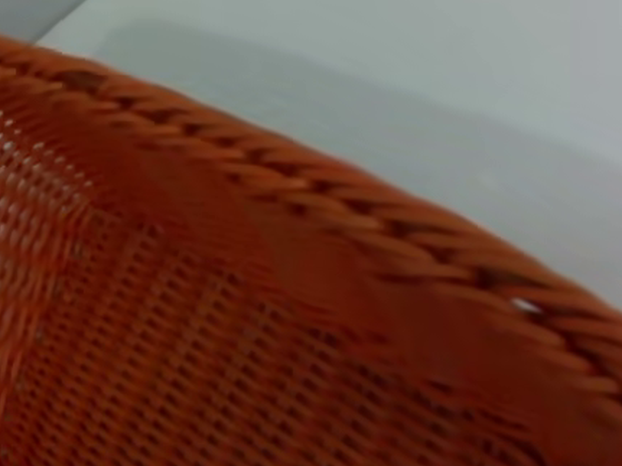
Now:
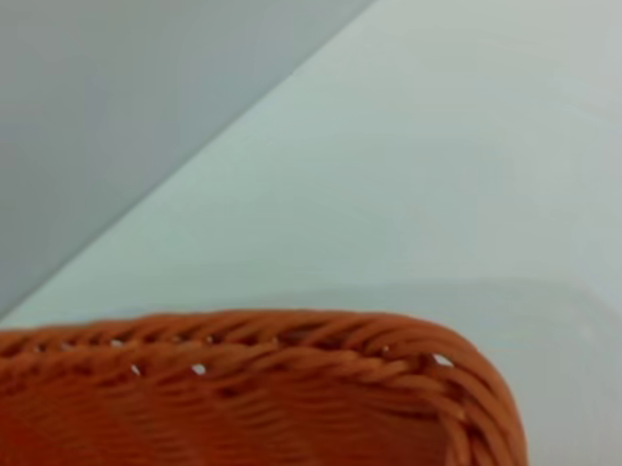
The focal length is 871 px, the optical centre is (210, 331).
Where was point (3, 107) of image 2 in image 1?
out of view
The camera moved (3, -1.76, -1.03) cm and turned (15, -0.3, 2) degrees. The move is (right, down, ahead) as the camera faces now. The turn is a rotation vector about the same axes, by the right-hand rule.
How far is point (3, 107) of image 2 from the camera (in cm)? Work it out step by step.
Same point in image 1: out of view, so can't triangulate
Depth ~ 36.1 cm
